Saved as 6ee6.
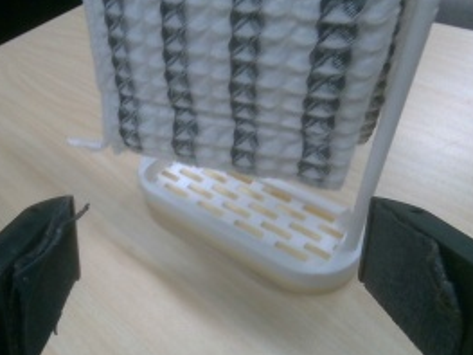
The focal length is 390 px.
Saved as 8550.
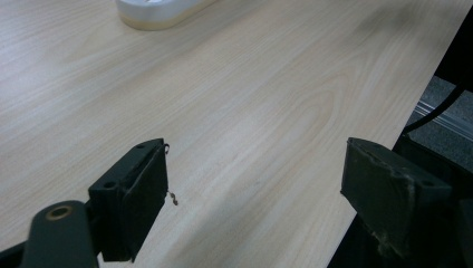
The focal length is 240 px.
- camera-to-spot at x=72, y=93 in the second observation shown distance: 18.0 cm
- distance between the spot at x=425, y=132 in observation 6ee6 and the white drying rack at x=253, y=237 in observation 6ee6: 17.9 cm
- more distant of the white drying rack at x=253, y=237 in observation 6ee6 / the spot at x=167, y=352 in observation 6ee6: The white drying rack at x=253, y=237 in observation 6ee6
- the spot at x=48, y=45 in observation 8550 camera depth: 20.7 cm
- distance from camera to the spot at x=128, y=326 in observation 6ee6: 22.8 cm
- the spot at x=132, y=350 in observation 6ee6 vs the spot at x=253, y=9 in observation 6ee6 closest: The spot at x=253, y=9 in observation 6ee6
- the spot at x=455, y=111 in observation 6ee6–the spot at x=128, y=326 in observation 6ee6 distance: 31.5 cm
